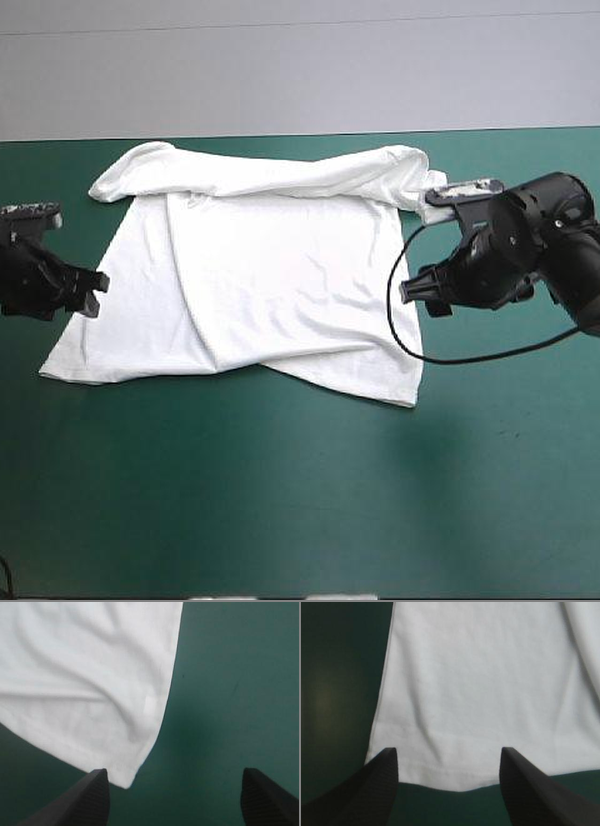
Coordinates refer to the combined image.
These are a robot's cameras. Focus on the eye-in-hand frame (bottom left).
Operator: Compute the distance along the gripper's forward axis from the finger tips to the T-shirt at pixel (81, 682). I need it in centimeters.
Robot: Around 17.1 cm to go.
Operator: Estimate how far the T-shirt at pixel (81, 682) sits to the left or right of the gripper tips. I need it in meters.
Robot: Maybe 0.096 m left.
